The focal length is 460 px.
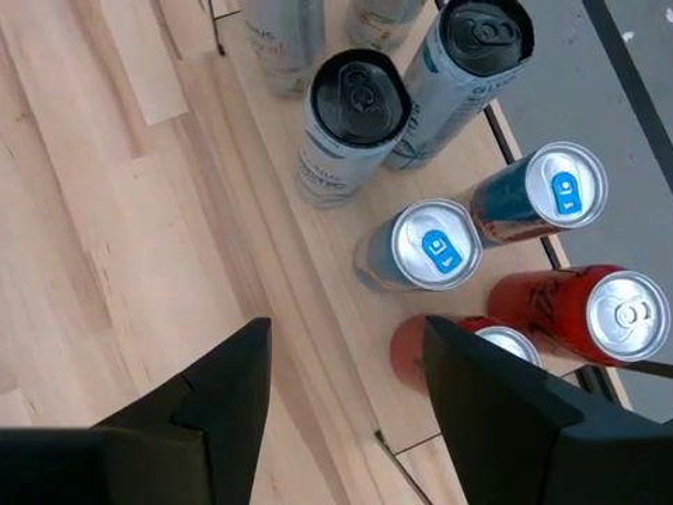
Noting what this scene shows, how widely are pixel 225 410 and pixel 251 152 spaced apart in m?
0.393

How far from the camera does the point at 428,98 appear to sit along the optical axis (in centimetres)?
28.7

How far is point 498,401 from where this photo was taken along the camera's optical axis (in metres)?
0.074

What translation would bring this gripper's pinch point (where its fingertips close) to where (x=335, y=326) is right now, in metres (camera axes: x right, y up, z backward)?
(-0.005, -0.049, -0.315)

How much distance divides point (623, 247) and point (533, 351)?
52.76 inches

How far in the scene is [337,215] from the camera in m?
0.392

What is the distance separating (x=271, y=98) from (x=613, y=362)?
1.055ft

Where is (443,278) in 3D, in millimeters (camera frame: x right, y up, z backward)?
(60, -15, -259)

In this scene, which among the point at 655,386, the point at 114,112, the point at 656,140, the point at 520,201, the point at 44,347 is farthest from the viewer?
the point at 656,140

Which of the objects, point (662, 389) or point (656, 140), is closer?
point (662, 389)

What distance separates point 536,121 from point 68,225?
135.3 cm

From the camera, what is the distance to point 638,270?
54.84 inches

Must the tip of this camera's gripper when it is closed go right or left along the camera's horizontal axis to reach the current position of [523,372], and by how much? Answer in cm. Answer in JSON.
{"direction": "right", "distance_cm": 2.7}

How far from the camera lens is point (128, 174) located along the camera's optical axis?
0.412 meters

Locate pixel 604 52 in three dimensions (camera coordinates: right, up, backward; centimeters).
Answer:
(83.5, 62.3, -146.1)

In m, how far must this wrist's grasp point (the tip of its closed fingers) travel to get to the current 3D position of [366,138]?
0.155

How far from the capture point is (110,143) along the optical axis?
0.413 meters

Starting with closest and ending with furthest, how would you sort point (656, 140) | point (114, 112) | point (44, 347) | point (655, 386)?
point (44, 347) → point (114, 112) → point (655, 386) → point (656, 140)

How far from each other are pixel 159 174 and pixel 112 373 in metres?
0.186

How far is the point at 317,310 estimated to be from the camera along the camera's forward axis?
42.4cm

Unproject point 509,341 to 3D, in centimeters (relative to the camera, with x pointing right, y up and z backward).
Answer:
(10.1, -5.2, -27.2)

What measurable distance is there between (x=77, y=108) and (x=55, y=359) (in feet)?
0.761

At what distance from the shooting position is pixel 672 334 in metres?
1.386

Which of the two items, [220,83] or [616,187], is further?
[616,187]

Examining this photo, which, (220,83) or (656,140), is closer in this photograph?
(220,83)

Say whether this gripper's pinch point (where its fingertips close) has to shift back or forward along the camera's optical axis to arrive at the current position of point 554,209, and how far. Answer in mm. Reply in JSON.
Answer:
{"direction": "forward", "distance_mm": 166}

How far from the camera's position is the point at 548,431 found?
62 millimetres
